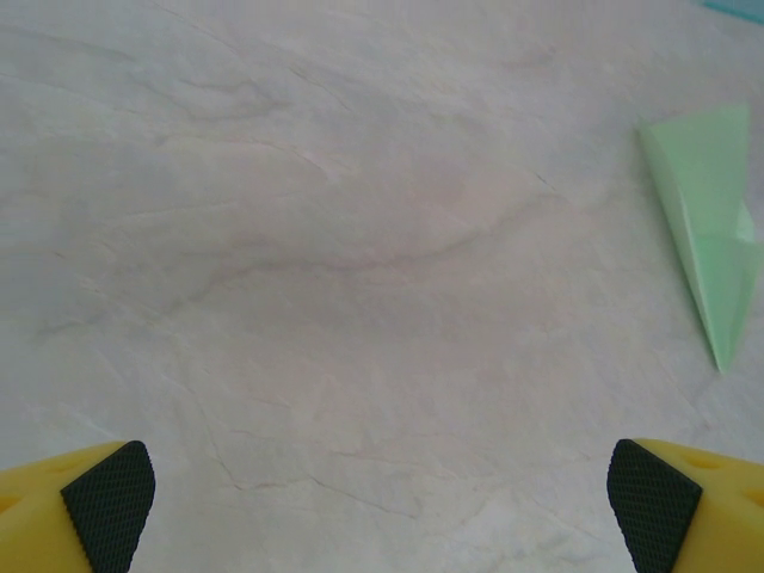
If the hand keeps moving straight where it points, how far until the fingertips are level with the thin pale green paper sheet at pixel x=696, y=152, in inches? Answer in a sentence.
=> For the fingertips to be even with the thin pale green paper sheet at pixel x=696, y=152, the arm must advance 13.3 in.
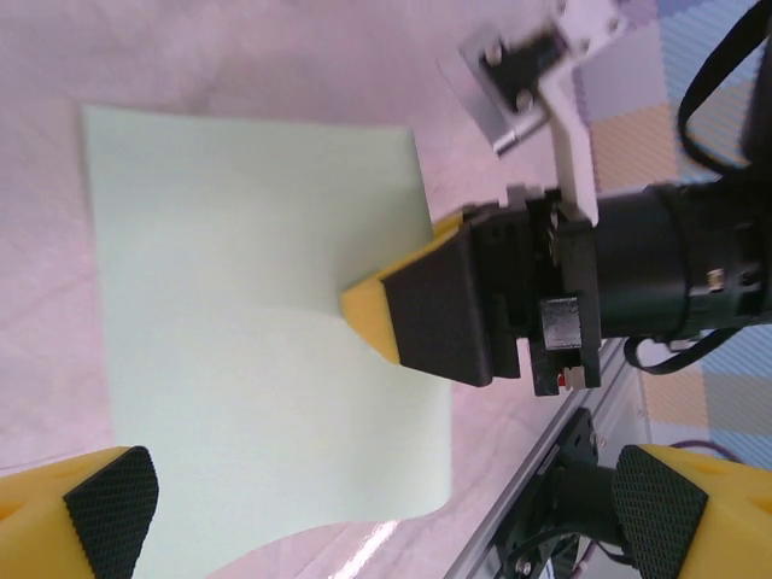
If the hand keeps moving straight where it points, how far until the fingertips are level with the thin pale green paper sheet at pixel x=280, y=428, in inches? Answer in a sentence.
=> For the fingertips to be even with the thin pale green paper sheet at pixel x=280, y=428, the arm must advance 4.2 in.
